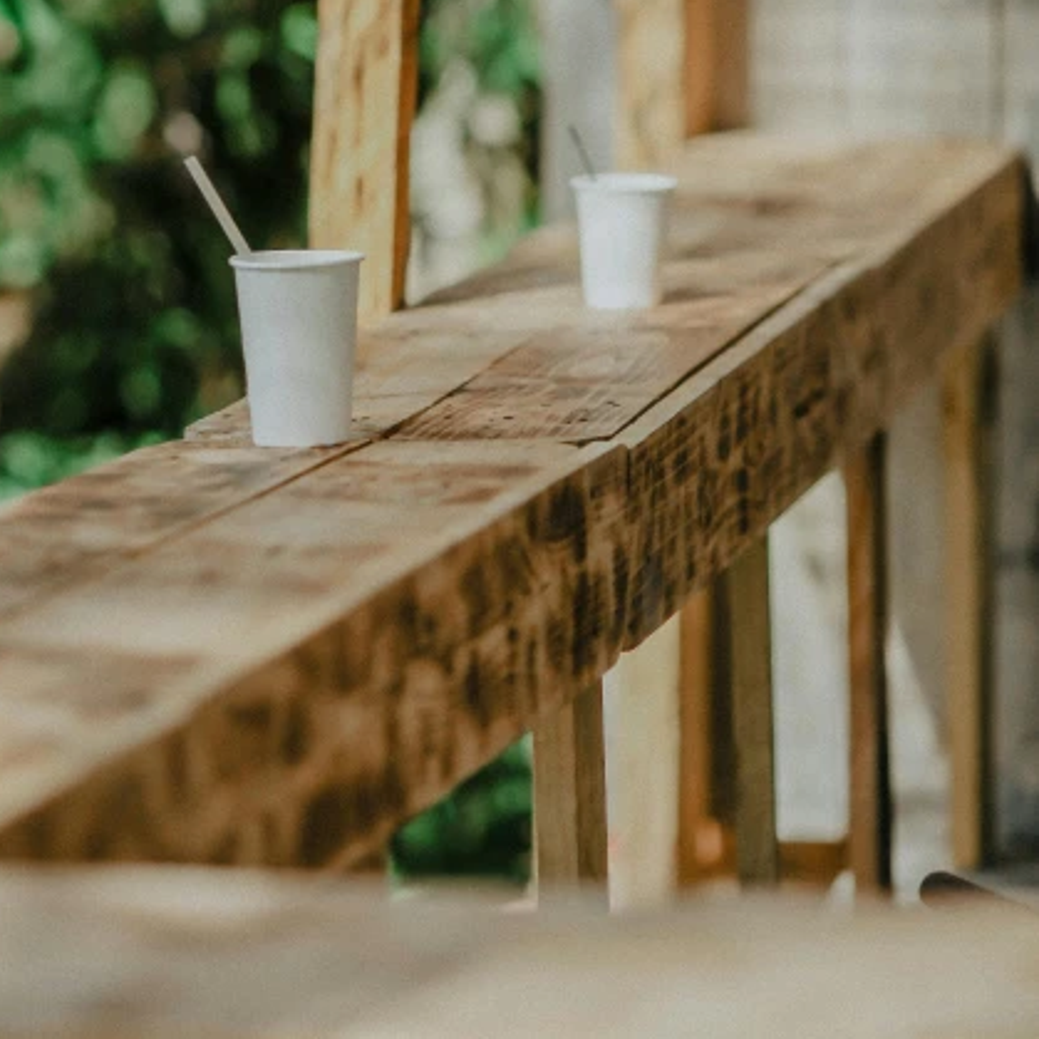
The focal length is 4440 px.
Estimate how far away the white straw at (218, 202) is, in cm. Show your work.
Opposite edges: (187, 154), (246, 257)
True size ≈ 8.2 cm
Size in pixels = √((246 - 187)² + (257 - 154)²) = 119 px
Distance from the camera = focal length · true size / size in pixels = 4440 · 8.2 / 119 = 305.9 cm
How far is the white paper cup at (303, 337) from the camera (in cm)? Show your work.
Opposite edges: (295, 250), (295, 449)
True size ≈ 13.7 cm
Size in pixels = 449 - 250 = 199 px
Distance from the camera = focal length · true size / size in pixels = 4440 · 13.7 / 199 = 305.7 cm
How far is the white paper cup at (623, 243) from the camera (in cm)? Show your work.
Opposite edges: (623, 172), (623, 313)
True size ≈ 12.8 cm
Size in pixels = 313 - 172 = 141 px
Distance from the camera = focal length · true size / size in pixels = 4440 · 12.8 / 141 = 403.1 cm
